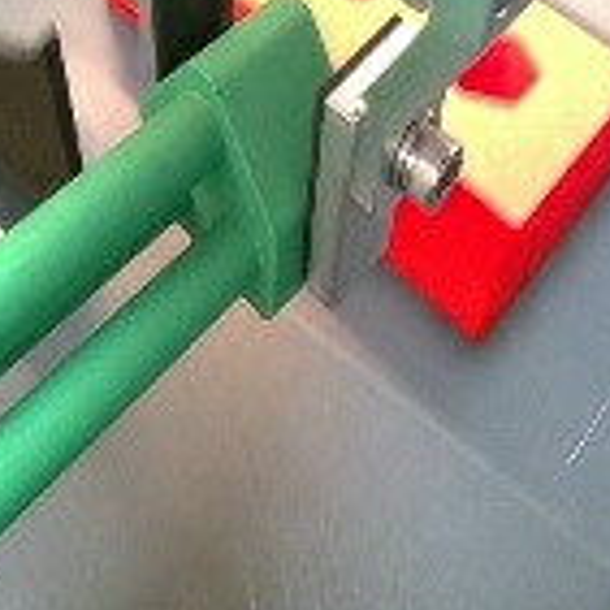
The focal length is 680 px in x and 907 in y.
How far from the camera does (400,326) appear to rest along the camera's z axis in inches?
10.15

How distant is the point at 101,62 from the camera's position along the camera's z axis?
1.048ft

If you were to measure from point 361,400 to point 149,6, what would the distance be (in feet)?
0.460

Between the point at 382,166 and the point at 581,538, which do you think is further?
the point at 581,538

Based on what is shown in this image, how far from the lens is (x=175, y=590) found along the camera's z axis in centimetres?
20.4

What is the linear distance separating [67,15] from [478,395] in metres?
0.244

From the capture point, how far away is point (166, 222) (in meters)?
0.119

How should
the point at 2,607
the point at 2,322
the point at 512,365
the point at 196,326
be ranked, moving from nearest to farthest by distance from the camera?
the point at 2,322
the point at 196,326
the point at 2,607
the point at 512,365

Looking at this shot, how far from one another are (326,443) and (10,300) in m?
0.146

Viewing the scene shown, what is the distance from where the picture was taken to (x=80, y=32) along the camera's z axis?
32.9cm

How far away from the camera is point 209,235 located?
128mm

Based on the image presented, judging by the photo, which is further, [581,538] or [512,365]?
[512,365]

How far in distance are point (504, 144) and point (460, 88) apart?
2.4 cm

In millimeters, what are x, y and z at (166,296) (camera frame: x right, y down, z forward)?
(-25, -1, 121)

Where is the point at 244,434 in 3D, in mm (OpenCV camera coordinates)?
(-21, 33, 231)

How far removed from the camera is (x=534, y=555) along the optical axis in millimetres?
220

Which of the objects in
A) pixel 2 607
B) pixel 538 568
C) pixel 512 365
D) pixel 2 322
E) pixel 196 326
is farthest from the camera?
pixel 512 365

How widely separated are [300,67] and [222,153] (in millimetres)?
19

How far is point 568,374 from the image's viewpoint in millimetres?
253

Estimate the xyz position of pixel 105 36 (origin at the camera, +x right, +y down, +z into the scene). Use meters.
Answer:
(-0.099, -0.101, 0.328)

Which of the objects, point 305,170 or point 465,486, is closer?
point 305,170

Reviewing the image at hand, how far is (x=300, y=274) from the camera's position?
133mm

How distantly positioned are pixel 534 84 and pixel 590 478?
0.341 feet
